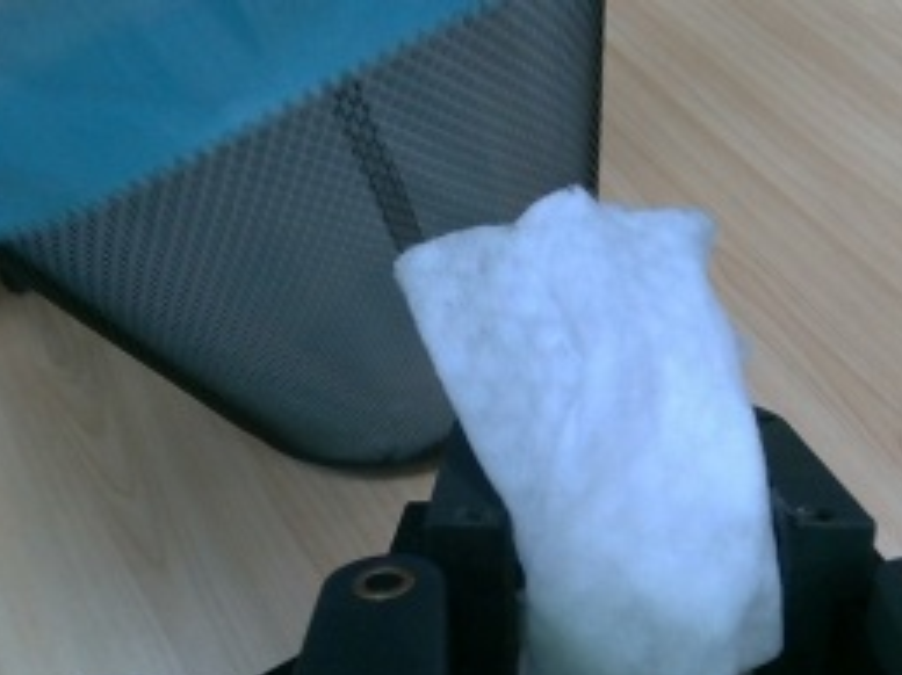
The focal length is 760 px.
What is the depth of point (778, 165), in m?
0.378
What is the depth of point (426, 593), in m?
0.069
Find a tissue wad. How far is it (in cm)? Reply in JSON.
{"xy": [579, 339], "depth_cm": 8.5}
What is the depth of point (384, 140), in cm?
16.4
